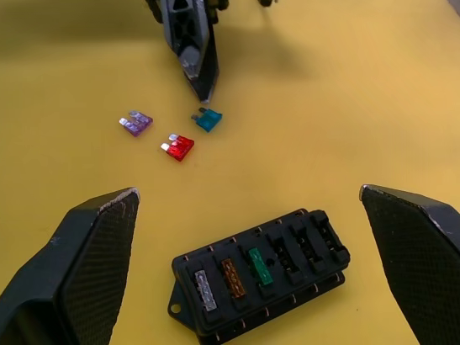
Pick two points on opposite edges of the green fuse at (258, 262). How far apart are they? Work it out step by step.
True size ≈ 2.0 cm
Edges: (252, 248), (268, 283)
Size in pixels = √((268 − 252)² + (283 − 248)²) = 38 px
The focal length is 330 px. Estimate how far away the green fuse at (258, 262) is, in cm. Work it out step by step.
Depth = focal length × true size / size in pixels = 330 × 2.0 / 38 = 17.4 cm
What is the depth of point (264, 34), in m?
0.304
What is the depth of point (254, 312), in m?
0.169
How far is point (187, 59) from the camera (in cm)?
23.4
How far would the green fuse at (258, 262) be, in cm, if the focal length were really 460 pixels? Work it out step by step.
Depth = focal length × true size / size in pixels = 460 × 2.0 / 38 = 24.2 cm
